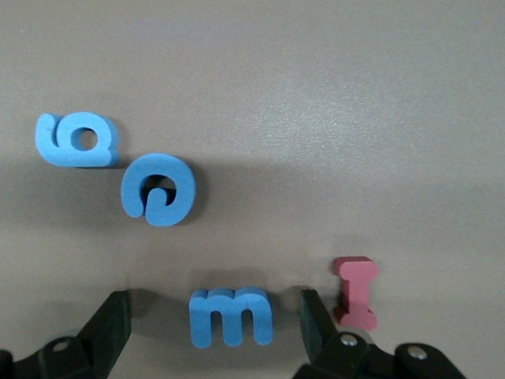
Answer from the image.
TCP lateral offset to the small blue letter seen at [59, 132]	Left: 0.065 m
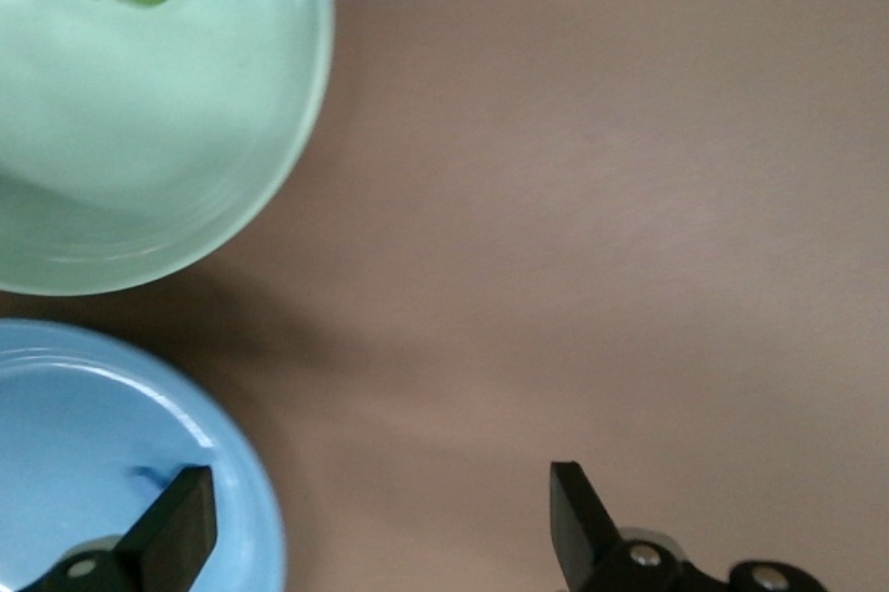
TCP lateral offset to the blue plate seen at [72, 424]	Left: 0.136 m
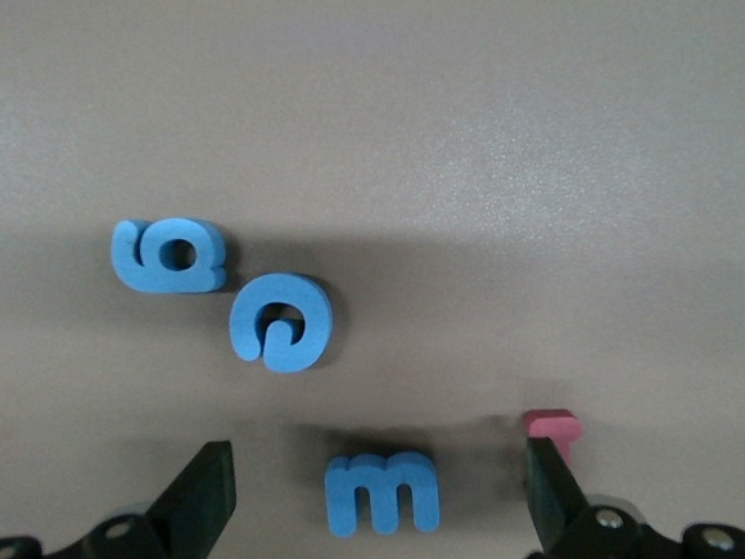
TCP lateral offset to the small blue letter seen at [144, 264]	Left: 0.073 m
